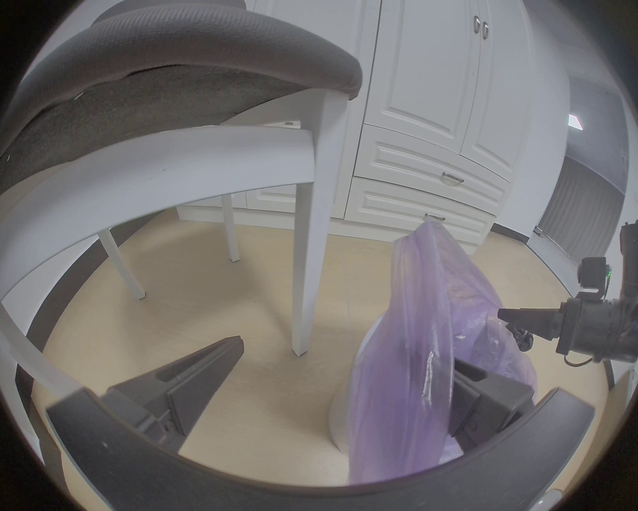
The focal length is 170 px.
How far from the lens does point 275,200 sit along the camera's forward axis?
644 millimetres

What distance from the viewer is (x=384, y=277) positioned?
0.571m

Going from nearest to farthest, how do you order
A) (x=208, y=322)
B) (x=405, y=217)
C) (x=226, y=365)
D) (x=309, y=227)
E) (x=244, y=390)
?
(x=226, y=365)
(x=309, y=227)
(x=244, y=390)
(x=208, y=322)
(x=405, y=217)

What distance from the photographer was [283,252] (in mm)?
611

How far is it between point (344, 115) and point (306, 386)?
407mm

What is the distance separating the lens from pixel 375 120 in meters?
0.450

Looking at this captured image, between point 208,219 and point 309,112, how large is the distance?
2.601ft

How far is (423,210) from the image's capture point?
2.093ft

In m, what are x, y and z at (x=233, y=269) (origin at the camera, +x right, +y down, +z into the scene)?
(-0.272, 0.042, 0.514)

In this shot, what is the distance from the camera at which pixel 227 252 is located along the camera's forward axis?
1.887ft

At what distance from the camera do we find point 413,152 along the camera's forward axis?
0.498 m

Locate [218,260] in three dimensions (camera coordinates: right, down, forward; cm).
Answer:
(-34.2, 1.6, 53.3)

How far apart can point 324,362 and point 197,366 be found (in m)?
0.337

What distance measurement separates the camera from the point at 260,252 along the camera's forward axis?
0.598 metres

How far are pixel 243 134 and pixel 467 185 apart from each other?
83.6cm

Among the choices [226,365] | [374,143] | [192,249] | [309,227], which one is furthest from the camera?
[192,249]

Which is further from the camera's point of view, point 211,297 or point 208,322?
point 211,297

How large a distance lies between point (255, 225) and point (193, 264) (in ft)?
1.029

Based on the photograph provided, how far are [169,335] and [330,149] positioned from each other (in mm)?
496

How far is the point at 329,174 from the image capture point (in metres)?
0.131

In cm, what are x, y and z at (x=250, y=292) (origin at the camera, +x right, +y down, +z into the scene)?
(-19.1, 10.1, 45.7)

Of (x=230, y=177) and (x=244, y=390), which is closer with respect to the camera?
(x=230, y=177)

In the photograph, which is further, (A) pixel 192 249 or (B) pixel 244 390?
(A) pixel 192 249
